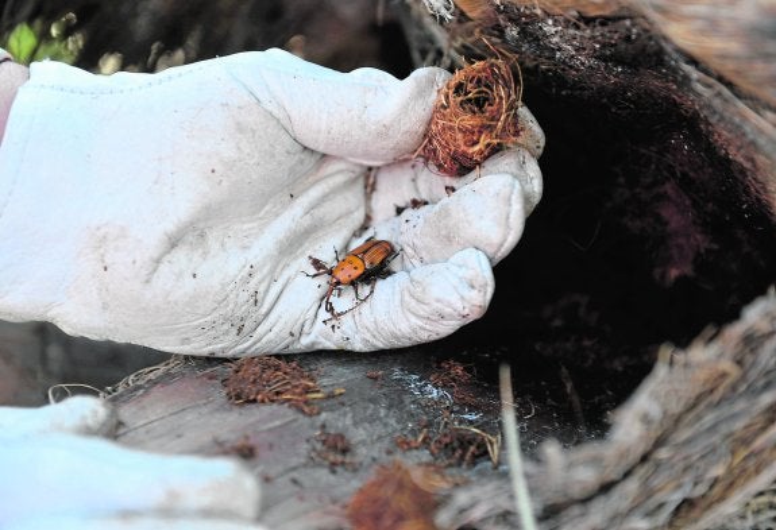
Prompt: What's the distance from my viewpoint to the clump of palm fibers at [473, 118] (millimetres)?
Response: 491 millimetres.

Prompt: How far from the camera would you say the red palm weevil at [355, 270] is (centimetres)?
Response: 51.2 centimetres.

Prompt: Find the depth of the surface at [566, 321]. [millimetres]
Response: 581 millimetres.

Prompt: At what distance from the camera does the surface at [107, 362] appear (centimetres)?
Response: 75.9 centimetres.

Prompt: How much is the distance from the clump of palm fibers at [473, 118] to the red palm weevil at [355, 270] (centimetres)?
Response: 7.7 centimetres.

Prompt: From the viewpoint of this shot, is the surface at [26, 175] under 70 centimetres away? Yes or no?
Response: Yes.

